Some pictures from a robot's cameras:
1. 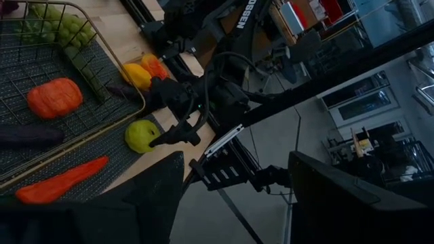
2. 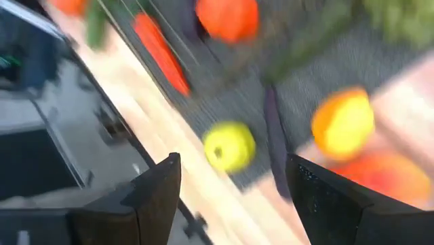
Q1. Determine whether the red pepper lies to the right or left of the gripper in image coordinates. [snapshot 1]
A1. left

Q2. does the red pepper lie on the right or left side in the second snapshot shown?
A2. left

